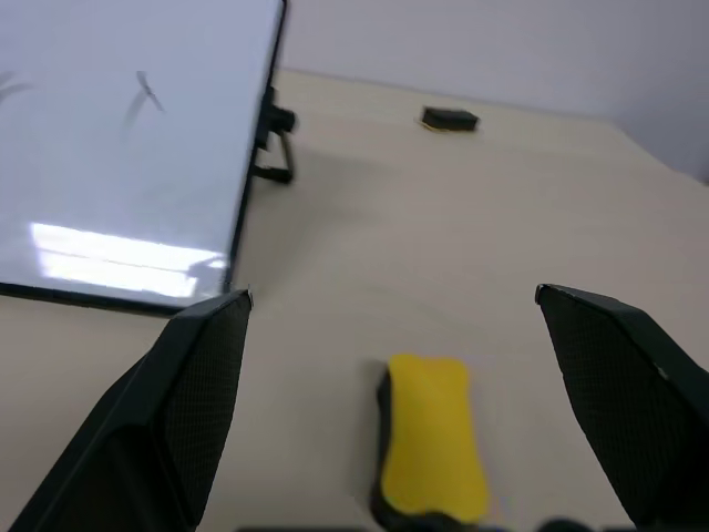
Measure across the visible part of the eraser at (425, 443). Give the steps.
Actual size: about 3.9 cm
Endpoints: (378, 443), (475, 443)
Size in the image = 475 - 378 = 97 px
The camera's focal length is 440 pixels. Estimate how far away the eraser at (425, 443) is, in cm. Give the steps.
Depth = focal length * actual size / size in the image = 440 * 3.9 / 97 = 17.7 cm
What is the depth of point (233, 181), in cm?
23.8
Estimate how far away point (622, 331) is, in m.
0.073
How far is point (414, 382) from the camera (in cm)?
19.0
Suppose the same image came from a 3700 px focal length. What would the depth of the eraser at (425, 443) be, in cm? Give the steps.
Depth = focal length * actual size / size in the image = 3700 * 3.9 / 97 = 148.8 cm
